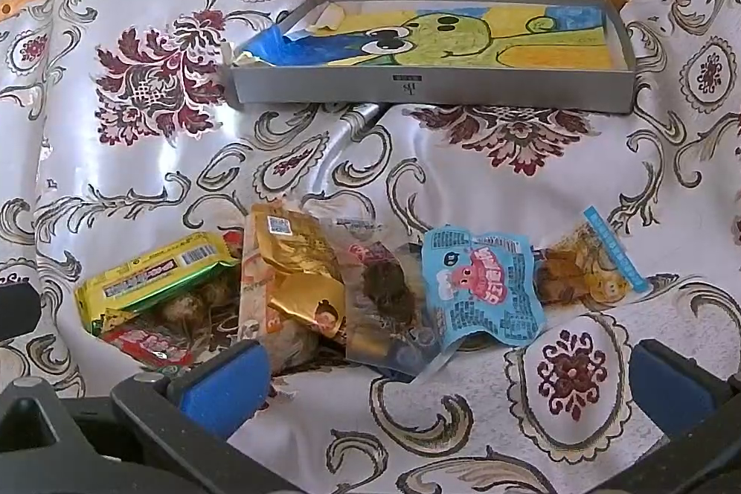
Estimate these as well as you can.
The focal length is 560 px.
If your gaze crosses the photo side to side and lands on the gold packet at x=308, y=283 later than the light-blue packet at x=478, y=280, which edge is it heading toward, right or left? Left
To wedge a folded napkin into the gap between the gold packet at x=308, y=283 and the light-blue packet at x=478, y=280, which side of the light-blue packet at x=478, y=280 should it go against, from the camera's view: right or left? Left
